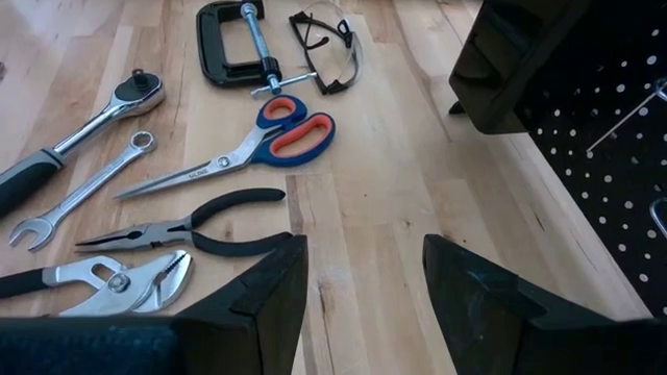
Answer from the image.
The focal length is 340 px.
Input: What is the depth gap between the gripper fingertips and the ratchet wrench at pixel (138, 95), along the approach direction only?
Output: Approximately 23.0 centimeters.
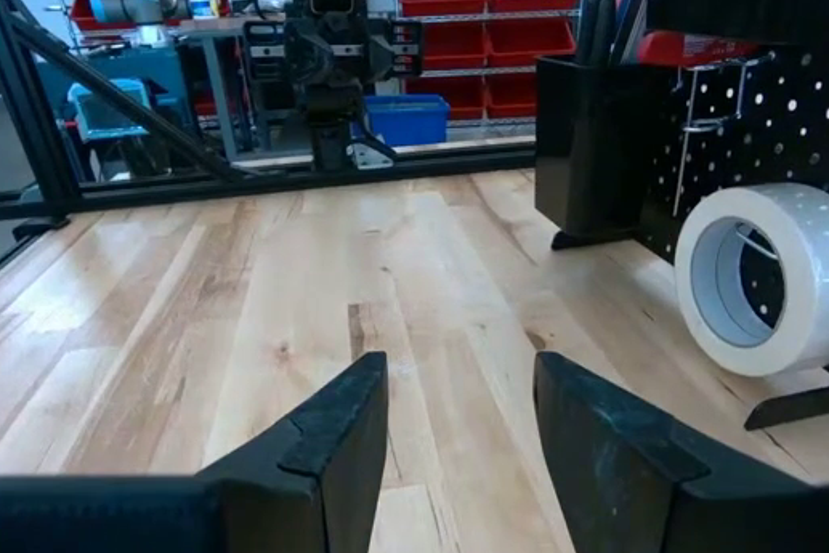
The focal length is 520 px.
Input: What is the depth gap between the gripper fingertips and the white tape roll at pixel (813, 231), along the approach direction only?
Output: Approximately 16.4 centimeters.
